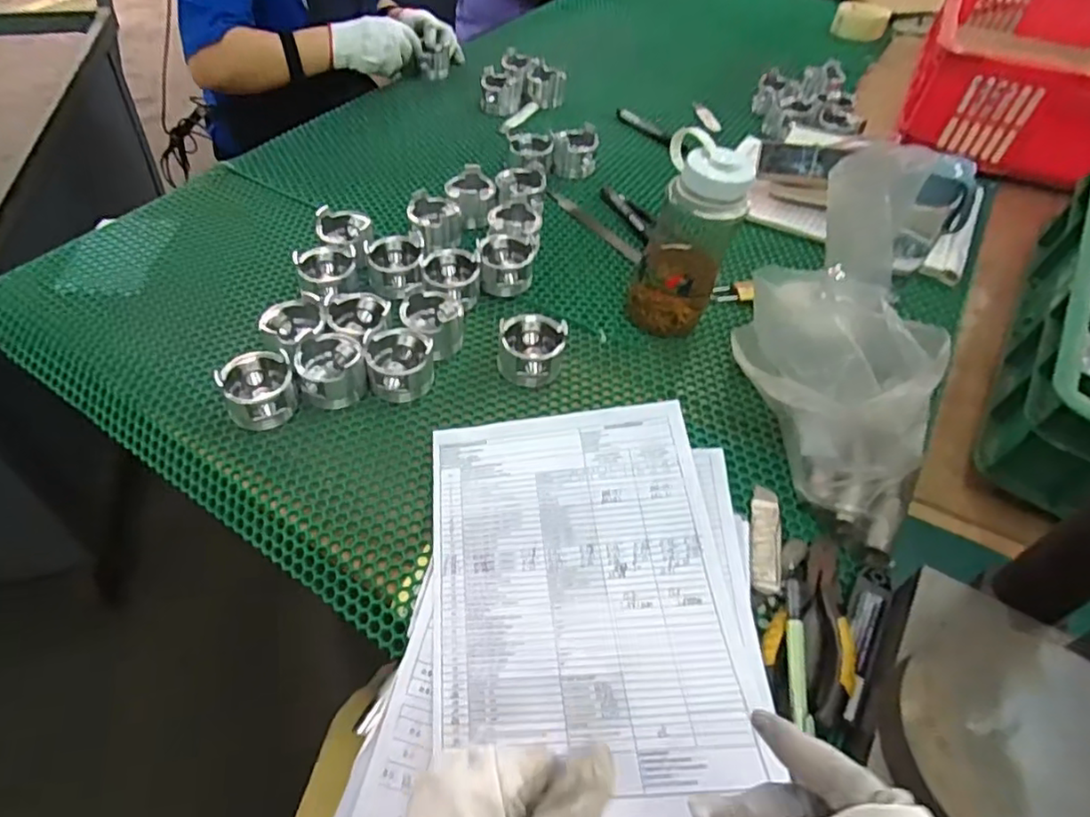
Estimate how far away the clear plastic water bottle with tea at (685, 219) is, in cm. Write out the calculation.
Edge pixels: (712, 138), (656, 336)
Real span ≈ 20.3 cm
Span in the image = √((712 − 656)² + (336 − 138)²) = 206 px
Focal length ≈ 620 px
Distance from the camera = focal length × real span / span in the image = 620 × 20.3 / 206 = 61.1 cm
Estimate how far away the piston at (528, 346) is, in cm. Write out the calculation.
Edge pixels: (533, 313), (533, 388)
Real span ≈ 7.4 cm
Span in the image = 388 − 313 = 75 px
Distance from the camera = focal length × real span / span in the image = 620 × 7.4 / 75 = 61.2 cm
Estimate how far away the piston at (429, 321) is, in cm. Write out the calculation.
Edge pixels: (435, 290), (435, 360)
Real span ≈ 7.1 cm
Span in the image = 360 − 290 = 70 px
Distance from the camera = focal length × real span / span in the image = 620 × 7.1 / 70 = 62.9 cm
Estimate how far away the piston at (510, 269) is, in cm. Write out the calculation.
Edge pixels: (507, 233), (507, 298)
Real span ≈ 7.3 cm
Span in the image = 298 − 233 = 65 px
Distance from the camera = focal length × real span / span in the image = 620 × 7.3 / 65 = 69.6 cm
